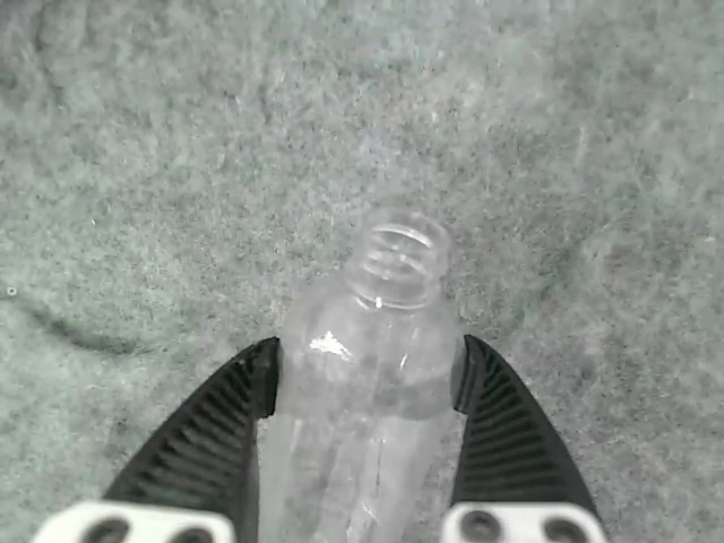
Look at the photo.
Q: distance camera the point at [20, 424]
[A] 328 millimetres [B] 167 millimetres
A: B
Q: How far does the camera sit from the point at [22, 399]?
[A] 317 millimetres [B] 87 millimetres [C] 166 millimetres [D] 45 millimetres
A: C
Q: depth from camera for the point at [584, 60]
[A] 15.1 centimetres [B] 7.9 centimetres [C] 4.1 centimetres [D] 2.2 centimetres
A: A
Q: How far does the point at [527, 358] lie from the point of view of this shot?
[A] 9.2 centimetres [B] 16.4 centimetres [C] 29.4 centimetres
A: B
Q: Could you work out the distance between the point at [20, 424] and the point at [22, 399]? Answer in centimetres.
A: 0.9 centimetres
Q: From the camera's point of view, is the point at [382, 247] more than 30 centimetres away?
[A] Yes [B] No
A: B
